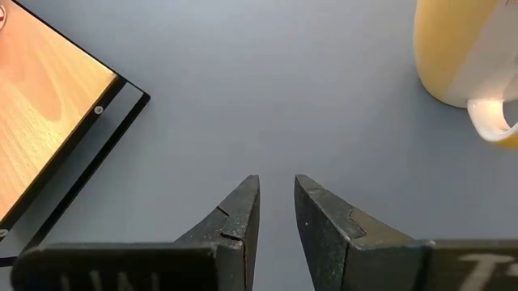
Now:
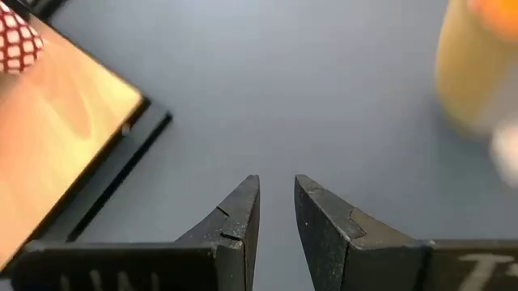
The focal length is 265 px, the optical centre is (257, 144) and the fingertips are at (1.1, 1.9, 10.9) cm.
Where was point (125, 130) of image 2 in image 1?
[98, 109]
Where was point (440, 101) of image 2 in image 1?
[418, 77]
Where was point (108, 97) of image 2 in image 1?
[80, 76]
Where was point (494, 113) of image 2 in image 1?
[469, 84]
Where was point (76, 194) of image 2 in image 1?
[47, 180]
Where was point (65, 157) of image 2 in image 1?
[33, 139]
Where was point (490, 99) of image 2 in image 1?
[465, 69]
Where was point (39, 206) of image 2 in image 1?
[5, 195]
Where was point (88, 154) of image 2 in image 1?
[59, 136]
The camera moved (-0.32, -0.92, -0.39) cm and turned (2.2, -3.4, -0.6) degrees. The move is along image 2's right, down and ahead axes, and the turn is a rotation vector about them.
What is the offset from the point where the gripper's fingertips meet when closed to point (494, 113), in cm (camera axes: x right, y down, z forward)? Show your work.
Same point in image 1: (469, 84)
Lens distortion: small
Corrected for the turn = (469, 84) rotated by (-2.2, 3.4, 0.6) degrees = (495, 94)
Shift in y = 94 - 113 = -19 px
Pixels from centre = 94 - 144 = -50 px
Depth = (focal length * move down - pixels from centre * move ahead) / shift = (265 * (-0.92) - (-50) * (-0.39)) / (-19) = (-243.8 - 19.5) / (-19) = -263.3 / (-19) = 13.9 cm
Right of the camera ≈ 12.7 cm
Down from the camera ≈ -1.6 cm
Offset = (right, down, depth) - fingertips = (12.7, -1.6, 13.9) - (1.1, 1.9, 10.9) = (11.6, -3.5, 3.0) cm
Is that point where the fingertips would close? no
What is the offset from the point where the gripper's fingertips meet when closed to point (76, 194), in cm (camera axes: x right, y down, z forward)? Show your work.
Same point in image 1: (47, 180)
Lens distortion: small
Corrected for the turn = (47, 180) rotated by (-2.2, 3.4, 0.6) degrees = (70, 187)
Shift in y = 187 - 194 = -7 px, too small to triangulate
Estimated depth ≈ 25.0 cm
Right of the camera ≈ -17.3 cm
Down from the camera ≈ 4.8 cm
Offset = (right, down, depth) - fingertips = (-17.3, 4.8, 25.0) - (1.1, 1.9, 10.9) = (-18.4, 2.9, 14.1) cm
Is that point where the fingertips would close? no
